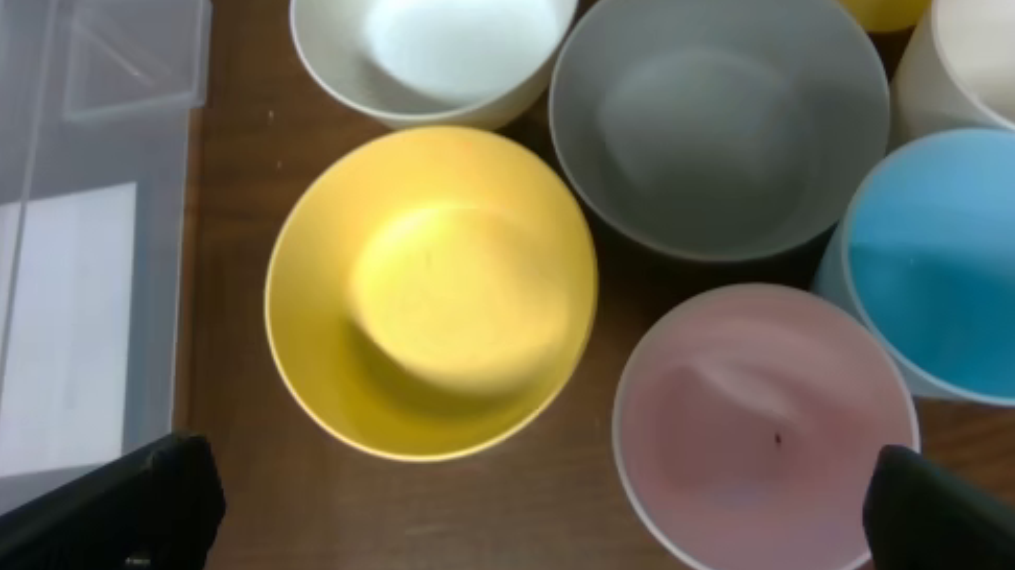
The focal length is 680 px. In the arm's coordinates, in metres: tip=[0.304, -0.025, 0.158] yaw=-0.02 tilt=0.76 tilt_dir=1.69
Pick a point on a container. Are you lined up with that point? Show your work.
Container: at (40, 3)
Where the gripper would land, going straight down: (595, 480)
Gap right in the image: about -0.165 m
Gap up in the image: about 0.143 m
Image right, in the arm's axes = (cos(yaw), sin(yaw)) = (cos(-0.02), sin(-0.02)) = (1.000, -0.020)
Image up, in the arm's axes = (-sin(yaw), cos(yaw)) = (0.020, 1.000)
Move = gap right * image right + gap up * image up = -0.165 * (1.000, -0.020) + 0.143 * (0.020, 1.000) = (-0.162, 0.146) m
Goal = tip + move = (0.304, -0.025) + (-0.162, 0.146) = (0.142, 0.121) m
Distance to move = sqrt((-0.162)^2 + 0.146^2) = 0.218 m
Lined up (within 0.02 m)? 0.218 >= 0.02, so no
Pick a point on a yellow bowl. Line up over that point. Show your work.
Yellow bowl: at (429, 282)
Where the gripper would land, going straight down: (595, 480)
Gap right in the image: about -0.066 m
Gap up in the image: about 0.077 m
Image right, in the arm's axes = (cos(yaw), sin(yaw)) = (cos(-0.02), sin(-0.02)) = (1.000, -0.020)
Image up, in the arm's axes = (-sin(yaw), cos(yaw)) = (0.020, 1.000)
Move = gap right * image right + gap up * image up = -0.066 * (1.000, -0.020) + 0.077 * (0.020, 1.000) = (-0.064, 0.078) m
Goal = tip + move = (0.304, -0.025) + (-0.064, 0.078) = (0.240, 0.053) m
Distance to move = sqrt((-0.064)^2 + 0.078^2) = 0.101 m
Already lined up (within 0.02 m)? 0.101 >= 0.02, so no
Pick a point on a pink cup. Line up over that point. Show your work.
Pink cup: at (763, 404)
Where the gripper would land, going straight down: (595, 480)
Gap right in the image: about 0.063 m
Gap up in the image: about 0.026 m
Image right, in the arm's axes = (cos(yaw), sin(yaw)) = (cos(-0.02), sin(-0.02)) = (1.000, -0.020)
Image up, in the arm's axes = (-sin(yaw), cos(yaw)) = (0.020, 1.000)
Move = gap right * image right + gap up * image up = 0.063 * (1.000, -0.020) + 0.026 * (0.020, 1.000) = (0.064, 0.025) m
Goal = tip + move = (0.304, -0.025) + (0.064, 0.025) = (0.368, 0.000) m
Distance to move = sqrt(0.064^2 + 0.025^2) = 0.069 m
Already lined up (within 0.02 m)? 0.069 >= 0.02, so no
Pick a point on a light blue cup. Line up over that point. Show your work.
Light blue cup: at (990, 262)
Where the gripper would land, going straight down: (595, 480)
Gap right in the image: about 0.139 m
Gap up in the image: about 0.071 m
Image right, in the arm's axes = (cos(yaw), sin(yaw)) = (cos(-0.02), sin(-0.02)) = (1.000, -0.020)
Image up, in the arm's axes = (-sin(yaw), cos(yaw)) = (0.020, 1.000)
Move = gap right * image right + gap up * image up = 0.139 * (1.000, -0.020) + 0.071 * (0.020, 1.000) = (0.140, 0.068) m
Goal = tip + move = (0.304, -0.025) + (0.140, 0.068) = (0.444, 0.043) m
Distance to move = sqrt(0.140^2 + 0.068^2) = 0.156 m
Already lined up (within 0.02 m)? 0.156 >= 0.02, so no
